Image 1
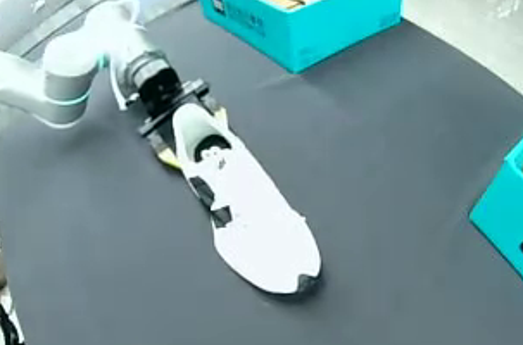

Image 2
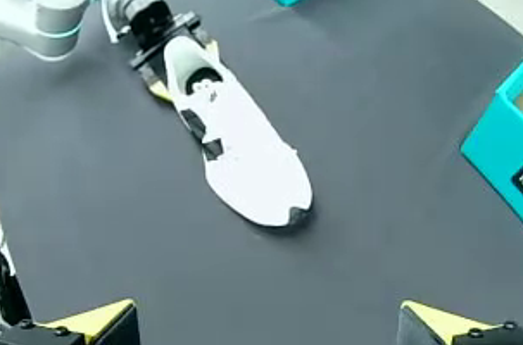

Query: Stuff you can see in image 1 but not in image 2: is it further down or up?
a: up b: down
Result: a
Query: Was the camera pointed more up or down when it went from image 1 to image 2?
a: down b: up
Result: a
